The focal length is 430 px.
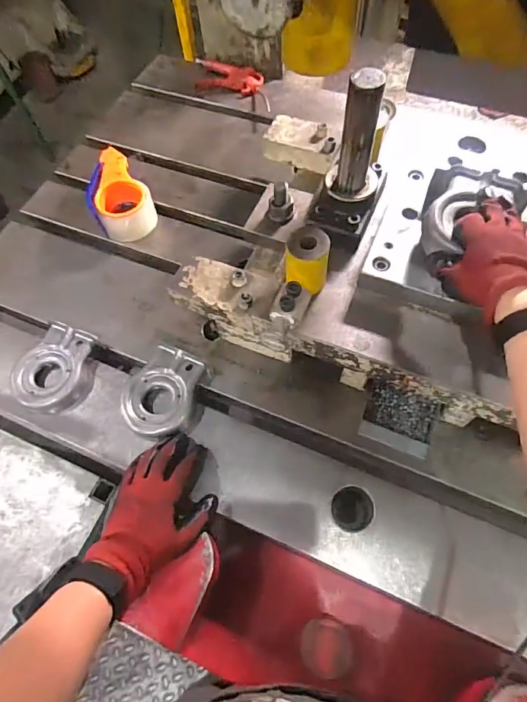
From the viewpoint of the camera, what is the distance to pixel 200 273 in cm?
58.4

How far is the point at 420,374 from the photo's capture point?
1.663ft

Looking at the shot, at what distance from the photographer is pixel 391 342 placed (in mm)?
526

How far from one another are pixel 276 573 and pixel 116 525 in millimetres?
211

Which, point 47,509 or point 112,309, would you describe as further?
point 47,509

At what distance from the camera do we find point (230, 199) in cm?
75.8

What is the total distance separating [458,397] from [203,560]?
340 mm

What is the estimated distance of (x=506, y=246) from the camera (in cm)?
42.1

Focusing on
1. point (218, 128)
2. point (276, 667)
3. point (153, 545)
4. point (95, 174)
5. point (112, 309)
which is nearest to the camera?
point (153, 545)

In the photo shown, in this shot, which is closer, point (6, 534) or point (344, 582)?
point (344, 582)

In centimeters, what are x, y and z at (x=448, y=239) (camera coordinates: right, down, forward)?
(21.0, -12.6, 49.0)

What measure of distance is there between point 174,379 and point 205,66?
744mm

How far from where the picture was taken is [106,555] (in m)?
0.44

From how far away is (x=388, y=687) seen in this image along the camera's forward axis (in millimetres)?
461

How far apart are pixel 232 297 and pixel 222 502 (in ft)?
0.85

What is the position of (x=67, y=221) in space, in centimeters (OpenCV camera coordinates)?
(-34.6, -22.9, 76.4)

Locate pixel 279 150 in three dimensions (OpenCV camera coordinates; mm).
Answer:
(27, -333, 720)

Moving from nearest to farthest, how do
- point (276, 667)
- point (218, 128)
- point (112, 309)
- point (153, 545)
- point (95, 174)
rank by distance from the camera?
1. point (153, 545)
2. point (276, 667)
3. point (112, 309)
4. point (95, 174)
5. point (218, 128)

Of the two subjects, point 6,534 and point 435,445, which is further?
point 6,534

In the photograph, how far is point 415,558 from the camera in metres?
0.50

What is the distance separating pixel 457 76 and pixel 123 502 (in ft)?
1.64

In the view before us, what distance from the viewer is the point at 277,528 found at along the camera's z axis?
52.0cm

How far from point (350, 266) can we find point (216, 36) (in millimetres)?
693
